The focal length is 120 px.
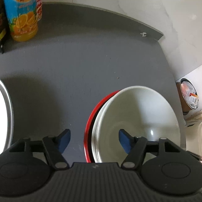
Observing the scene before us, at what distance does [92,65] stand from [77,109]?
0.387 feet

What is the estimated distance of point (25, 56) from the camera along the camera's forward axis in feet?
0.751

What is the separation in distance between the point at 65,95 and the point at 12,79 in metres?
0.135

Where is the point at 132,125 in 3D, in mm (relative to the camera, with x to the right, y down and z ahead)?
(53, 40, 181)

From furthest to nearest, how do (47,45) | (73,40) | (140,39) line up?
(140,39)
(73,40)
(47,45)

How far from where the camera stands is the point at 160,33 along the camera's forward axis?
1.363ft

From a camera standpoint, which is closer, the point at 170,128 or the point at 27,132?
the point at 170,128

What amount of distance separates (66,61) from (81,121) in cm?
15.0

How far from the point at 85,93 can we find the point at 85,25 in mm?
252

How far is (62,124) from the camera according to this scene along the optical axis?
0.214 meters

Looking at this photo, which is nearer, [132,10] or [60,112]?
[60,112]

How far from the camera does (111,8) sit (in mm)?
325

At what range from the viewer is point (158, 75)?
0.359 m

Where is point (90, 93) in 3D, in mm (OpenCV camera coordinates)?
(-23, -17, 254)

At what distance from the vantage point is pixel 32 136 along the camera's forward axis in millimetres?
185

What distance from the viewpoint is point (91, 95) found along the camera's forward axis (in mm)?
253

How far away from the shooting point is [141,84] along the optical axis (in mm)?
314

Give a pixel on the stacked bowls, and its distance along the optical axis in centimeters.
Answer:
(136,118), 17.9 centimeters
